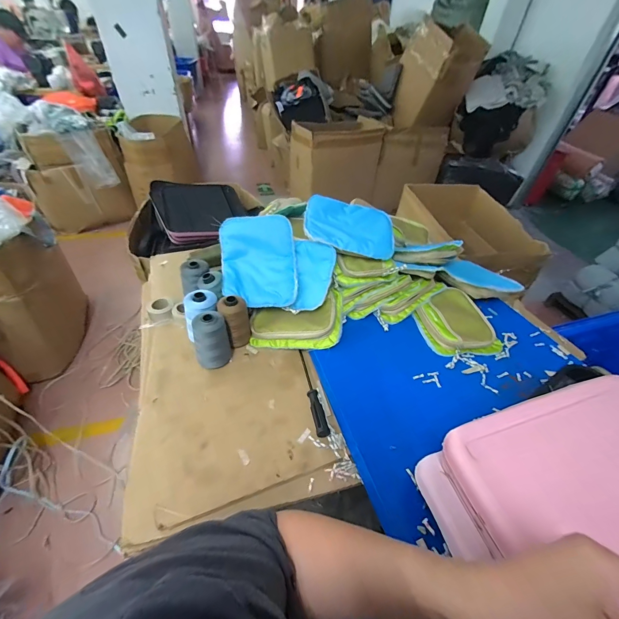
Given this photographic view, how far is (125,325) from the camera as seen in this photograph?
1.523m

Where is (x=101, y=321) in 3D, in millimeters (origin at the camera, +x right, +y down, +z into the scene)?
(-1067, 62, 1521)

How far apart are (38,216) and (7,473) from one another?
89.4 cm

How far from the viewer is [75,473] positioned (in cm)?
105.1

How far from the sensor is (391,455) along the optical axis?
1.604 ft

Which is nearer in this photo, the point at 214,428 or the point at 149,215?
the point at 214,428

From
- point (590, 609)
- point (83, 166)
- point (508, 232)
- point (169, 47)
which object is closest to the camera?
point (590, 609)

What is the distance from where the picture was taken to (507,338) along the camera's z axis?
0.703 metres

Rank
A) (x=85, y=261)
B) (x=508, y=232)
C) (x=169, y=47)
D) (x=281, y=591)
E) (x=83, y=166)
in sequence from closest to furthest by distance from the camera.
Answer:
1. (x=281, y=591)
2. (x=508, y=232)
3. (x=85, y=261)
4. (x=83, y=166)
5. (x=169, y=47)

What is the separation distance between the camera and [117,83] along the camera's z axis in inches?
80.18

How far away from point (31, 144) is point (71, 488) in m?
1.812

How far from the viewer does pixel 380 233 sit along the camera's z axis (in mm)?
723

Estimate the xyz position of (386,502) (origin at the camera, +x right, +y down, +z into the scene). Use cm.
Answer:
(11.3, 28.4, 43.7)

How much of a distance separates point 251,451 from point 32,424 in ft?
3.475

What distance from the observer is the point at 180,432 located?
19.80 inches

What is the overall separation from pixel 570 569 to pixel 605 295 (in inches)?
83.44

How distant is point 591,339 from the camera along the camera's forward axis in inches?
42.55

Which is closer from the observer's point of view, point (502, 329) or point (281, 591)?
point (281, 591)

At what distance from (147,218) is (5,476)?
3.153 ft

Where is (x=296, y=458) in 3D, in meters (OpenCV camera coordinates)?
(-0.021, 0.248, 0.496)

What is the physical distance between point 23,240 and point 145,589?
4.494 feet

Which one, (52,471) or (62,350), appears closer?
(52,471)

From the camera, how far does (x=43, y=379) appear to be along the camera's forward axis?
1.252 m
